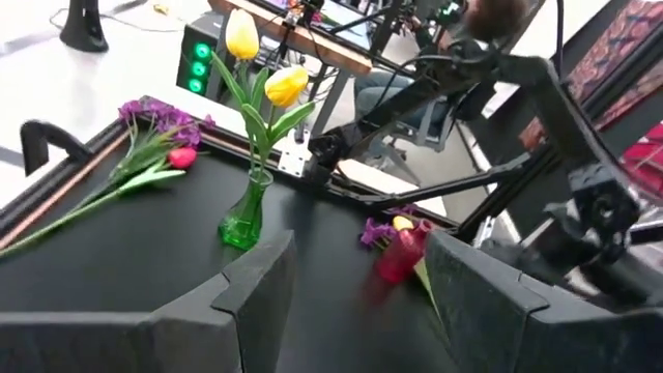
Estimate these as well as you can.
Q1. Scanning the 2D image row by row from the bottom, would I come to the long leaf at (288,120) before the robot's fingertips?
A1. No.

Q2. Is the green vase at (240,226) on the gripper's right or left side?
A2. left

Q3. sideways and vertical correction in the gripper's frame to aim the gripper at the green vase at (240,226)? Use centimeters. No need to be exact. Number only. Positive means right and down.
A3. [-15, 17]

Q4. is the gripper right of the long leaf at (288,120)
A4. Yes.

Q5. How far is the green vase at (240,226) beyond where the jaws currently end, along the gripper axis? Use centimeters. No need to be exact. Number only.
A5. 37

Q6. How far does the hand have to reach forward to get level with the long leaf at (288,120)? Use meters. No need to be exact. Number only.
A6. 0.27

